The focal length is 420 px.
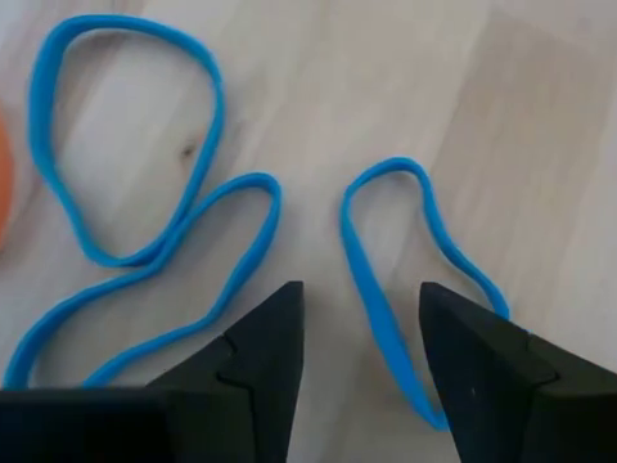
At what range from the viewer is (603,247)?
0.402 ft

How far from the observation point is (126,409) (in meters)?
0.04

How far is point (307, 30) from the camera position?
12.2 cm

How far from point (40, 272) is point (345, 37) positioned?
103mm

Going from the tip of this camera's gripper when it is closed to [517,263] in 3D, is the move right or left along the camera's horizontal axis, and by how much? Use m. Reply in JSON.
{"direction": "right", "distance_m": 0.045}

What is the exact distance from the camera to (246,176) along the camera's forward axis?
11.1 cm

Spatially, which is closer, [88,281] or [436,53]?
[88,281]

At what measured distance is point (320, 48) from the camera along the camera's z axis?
12.1 centimetres

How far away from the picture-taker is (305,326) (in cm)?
11.0

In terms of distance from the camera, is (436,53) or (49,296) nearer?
(49,296)

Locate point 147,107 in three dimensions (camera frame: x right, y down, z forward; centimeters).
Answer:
(-4.3, -3.3, 11.3)

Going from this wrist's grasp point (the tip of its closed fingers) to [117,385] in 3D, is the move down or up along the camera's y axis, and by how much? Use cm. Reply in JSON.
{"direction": "down", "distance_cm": 2.0}

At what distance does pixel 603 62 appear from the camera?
132 mm

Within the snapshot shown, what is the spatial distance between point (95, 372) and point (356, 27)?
0.12m

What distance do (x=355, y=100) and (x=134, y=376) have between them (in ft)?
0.31

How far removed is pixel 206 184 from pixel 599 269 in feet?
0.39

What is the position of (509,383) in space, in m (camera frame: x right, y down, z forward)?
(0.032, 0.024, 0.064)

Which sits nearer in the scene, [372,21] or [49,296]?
[49,296]

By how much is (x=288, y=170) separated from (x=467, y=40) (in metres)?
0.07

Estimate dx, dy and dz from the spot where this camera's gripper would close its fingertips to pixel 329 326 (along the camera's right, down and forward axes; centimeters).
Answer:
(-1.0, 0.7, 0.2)

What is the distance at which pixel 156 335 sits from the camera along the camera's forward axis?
10.5 centimetres

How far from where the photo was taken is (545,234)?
12.1cm

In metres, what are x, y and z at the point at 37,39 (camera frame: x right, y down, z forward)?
(-0.072, -0.051, 0.113)

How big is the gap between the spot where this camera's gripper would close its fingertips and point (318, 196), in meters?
0.03
